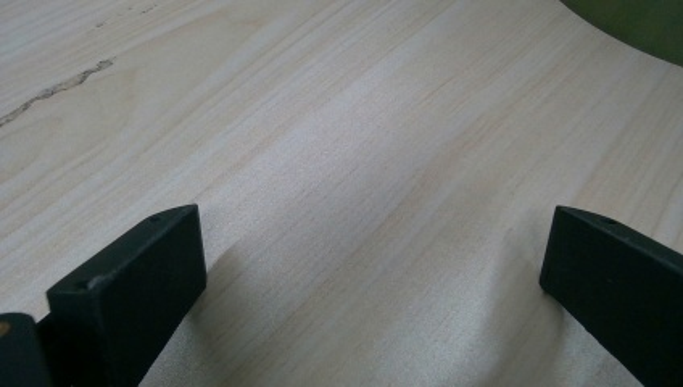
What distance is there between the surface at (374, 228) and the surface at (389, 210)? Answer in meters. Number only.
0.007
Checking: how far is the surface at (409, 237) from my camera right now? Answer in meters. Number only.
0.104
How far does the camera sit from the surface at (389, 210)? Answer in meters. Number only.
0.108
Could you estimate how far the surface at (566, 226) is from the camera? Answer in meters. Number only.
0.078
